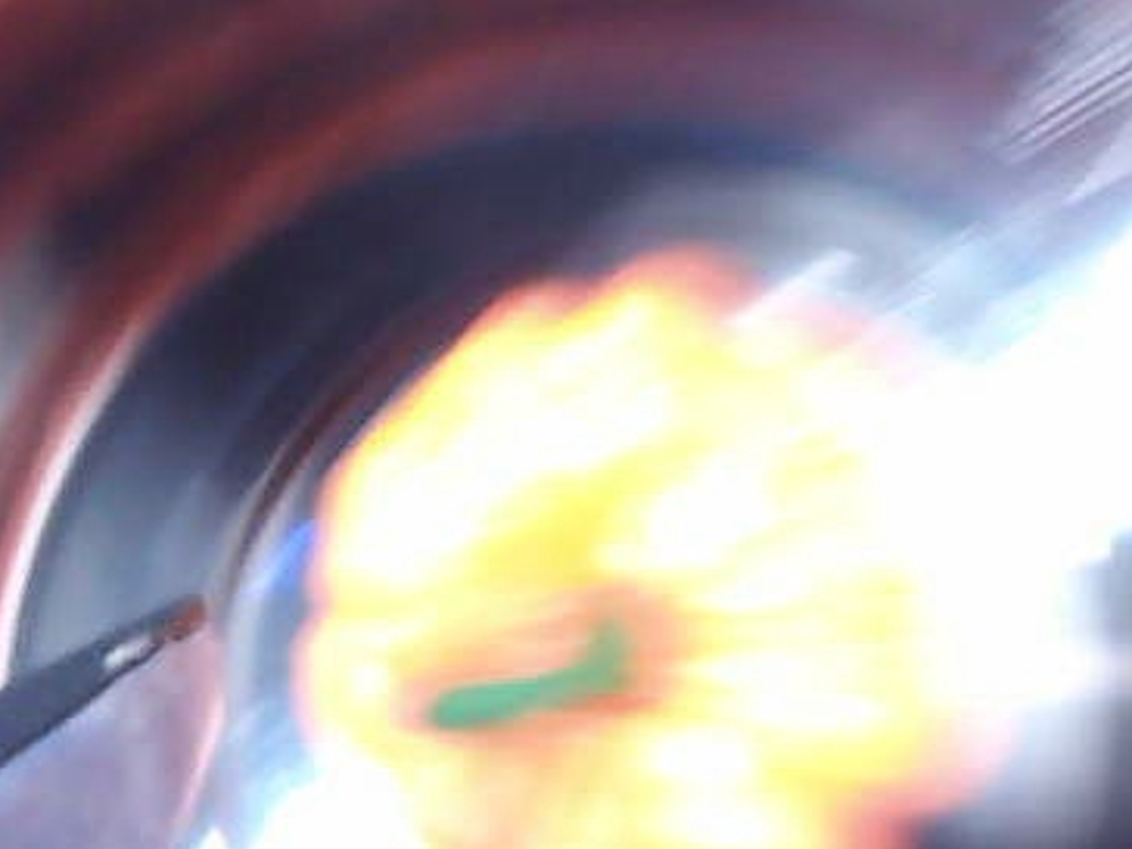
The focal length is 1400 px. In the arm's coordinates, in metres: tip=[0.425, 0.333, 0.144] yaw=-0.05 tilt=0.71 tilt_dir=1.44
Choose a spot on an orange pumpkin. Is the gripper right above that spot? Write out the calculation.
Orange pumpkin: at (629, 685)
Spot straight below the gripper: (699, 657)
Gap right in the picture ≈ -0.007 m
Gap up in the picture ≈ -0.003 m
Picture right, in the arm's axes = (cos(yaw), sin(yaw)) = (cos(-0.05), sin(-0.05)) = (0.999, -0.050)
Picture up, in the arm's axes = (-sin(yaw), cos(yaw)) = (0.050, 0.999)
Move = gap right * picture right + gap up * picture up = -0.007 * (0.999, -0.050) + (-0.003) * (0.050, 0.999) = (-0.007, -0.003) m
Goal = tip + move = (0.425, 0.333) + (-0.007, -0.003) = (0.418, 0.330) m
Distance to move = sqrt((-0.007)^2 + (-0.003)^2) = 0.008 m
Lined up (within 0.02 m)? 0.008 < 0.02, so yes
